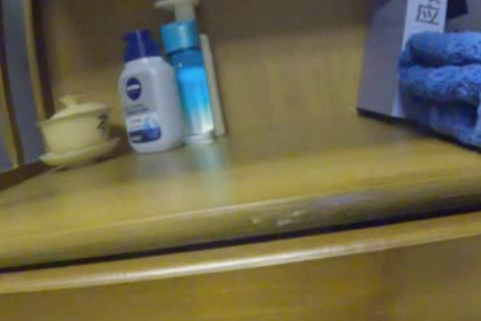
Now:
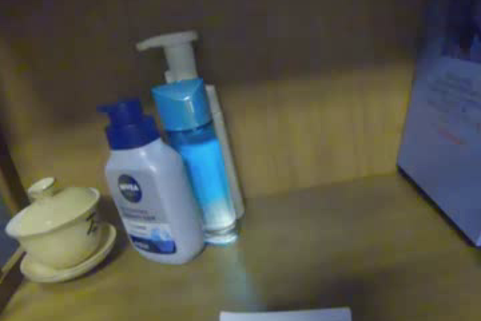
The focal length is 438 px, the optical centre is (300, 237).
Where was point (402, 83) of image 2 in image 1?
[358, 42]
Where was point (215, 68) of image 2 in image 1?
[211, 28]
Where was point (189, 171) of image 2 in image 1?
[180, 85]
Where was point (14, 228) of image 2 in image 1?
[42, 123]
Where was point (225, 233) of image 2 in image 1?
[204, 137]
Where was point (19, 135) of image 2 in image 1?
[61, 73]
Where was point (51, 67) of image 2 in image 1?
[94, 27]
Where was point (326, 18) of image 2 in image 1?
out of view
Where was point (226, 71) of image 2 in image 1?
[219, 30]
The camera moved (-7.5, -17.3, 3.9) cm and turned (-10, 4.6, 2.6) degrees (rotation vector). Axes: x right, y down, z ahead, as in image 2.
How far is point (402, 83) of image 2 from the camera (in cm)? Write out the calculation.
In image 1: (358, 42)
Lens distortion: too large to triangulate
Estimated depth ≈ 36.0 cm
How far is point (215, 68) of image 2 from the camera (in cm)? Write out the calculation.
In image 1: (211, 28)
Lens distortion: too large to triangulate
Estimated depth ≈ 33.1 cm
